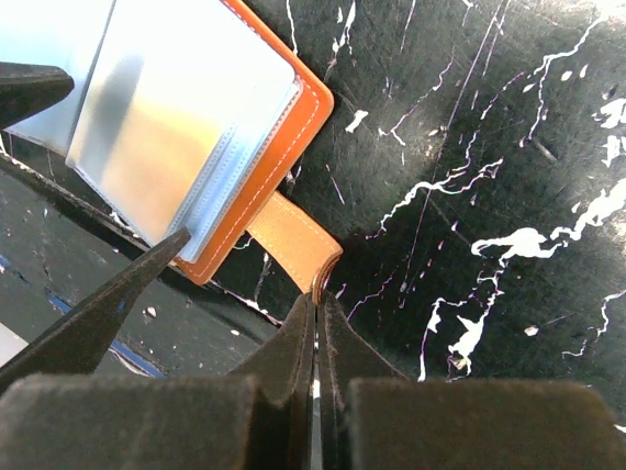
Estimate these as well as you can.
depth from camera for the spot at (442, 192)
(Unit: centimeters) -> I'd say 13 cm.
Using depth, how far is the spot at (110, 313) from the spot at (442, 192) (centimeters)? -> 10 cm
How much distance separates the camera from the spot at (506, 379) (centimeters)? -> That's 14 cm.
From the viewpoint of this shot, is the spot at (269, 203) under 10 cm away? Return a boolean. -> false
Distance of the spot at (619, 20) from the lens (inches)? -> The spot at (619, 20) sits about 4 in away.
